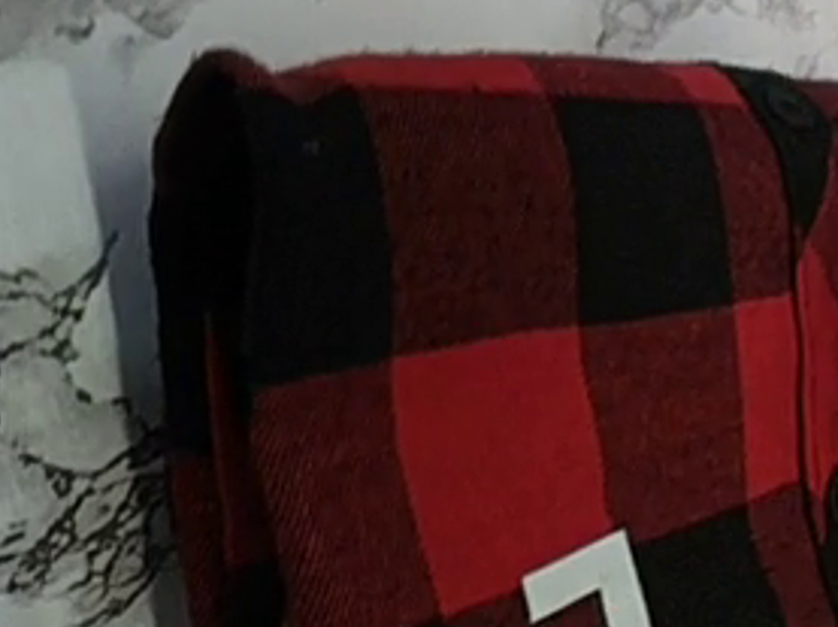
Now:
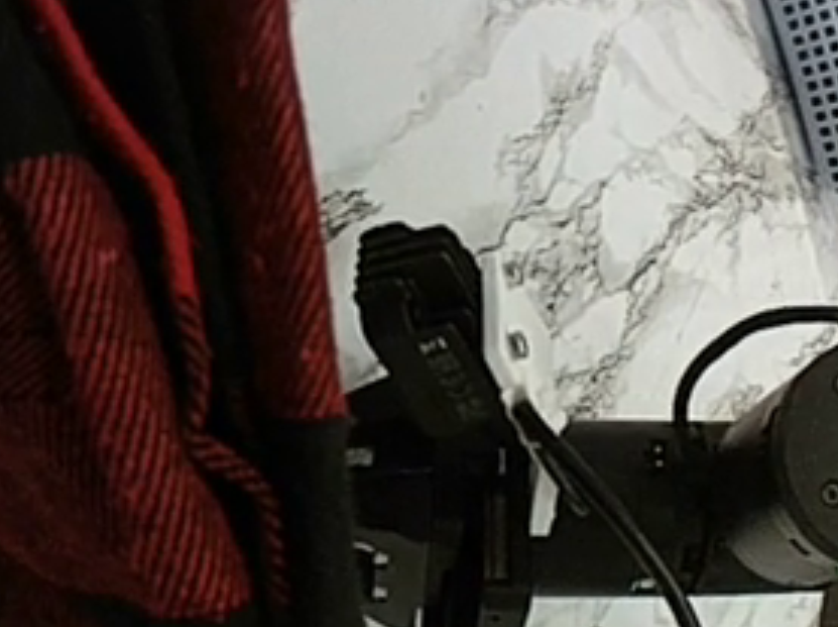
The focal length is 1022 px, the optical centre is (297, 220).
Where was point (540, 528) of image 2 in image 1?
out of view
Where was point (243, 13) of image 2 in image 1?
moved
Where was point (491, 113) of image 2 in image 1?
hidden
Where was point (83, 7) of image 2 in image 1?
moved
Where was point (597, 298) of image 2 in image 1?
hidden
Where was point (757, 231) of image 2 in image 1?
out of view
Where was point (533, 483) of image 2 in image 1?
out of view
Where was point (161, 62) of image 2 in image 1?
moved
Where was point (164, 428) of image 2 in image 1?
moved
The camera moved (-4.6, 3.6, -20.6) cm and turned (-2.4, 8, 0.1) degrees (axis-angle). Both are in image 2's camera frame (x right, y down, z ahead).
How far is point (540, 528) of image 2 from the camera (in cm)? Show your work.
In image 1: out of view, so can't triangulate
Depth by eye ~ 26.9 cm
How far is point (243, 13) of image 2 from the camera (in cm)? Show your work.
In image 1: it moved, so can't triangulate
Depth by eye ~ 7.7 cm
